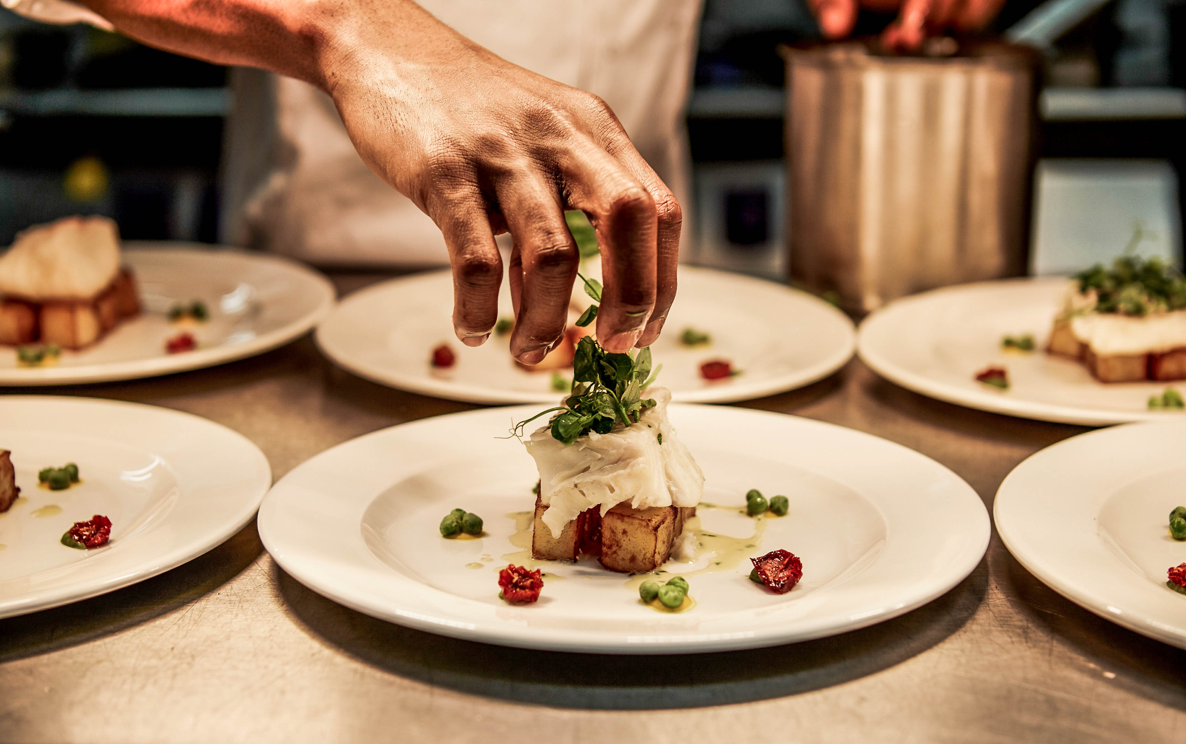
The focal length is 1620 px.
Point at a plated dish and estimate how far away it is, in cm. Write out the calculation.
Pixel: (490, 518)
Edges: (265, 524), (988, 530)
Span in the image = sqrt((988 - 265)**2 + (530 - 524)**2) = 723 px
Real span ~ 29.7 cm
Depth = focal length * real span / span in the image = 1620 * 29.7 / 723 = 66.5 cm
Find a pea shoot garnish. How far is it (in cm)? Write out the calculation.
Pixel: (599, 385)
Edges: (571, 443), (600, 283)
Span in the image = sqrt((600 - 571)**2 + (443 - 283)**2) = 163 px
Real span ~ 6.8 cm
Depth = focal length * real span / span in the image = 1620 * 6.8 / 163 = 67.6 cm
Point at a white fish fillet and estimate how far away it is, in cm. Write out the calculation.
Pixel: (617, 468)
Edges: (541, 480), (690, 454)
Span in the image = sqrt((690 - 541)**2 + (480 - 454)**2) = 151 px
Real span ~ 6.2 cm
Depth = focal length * real span / span in the image = 1620 * 6.2 / 151 = 66.5 cm
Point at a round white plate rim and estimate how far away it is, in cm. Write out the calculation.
Pixel: (579, 641)
Edges: (265, 546), (982, 552)
Span in the image = sqrt((982 - 265)**2 + (552 - 546)**2) = 717 px
Real span ~ 26.2 cm
Depth = focal length * real span / span in the image = 1620 * 26.2 / 717 = 59.2 cm
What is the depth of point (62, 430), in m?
0.774
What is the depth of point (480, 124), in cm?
62.1
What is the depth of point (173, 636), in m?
0.606
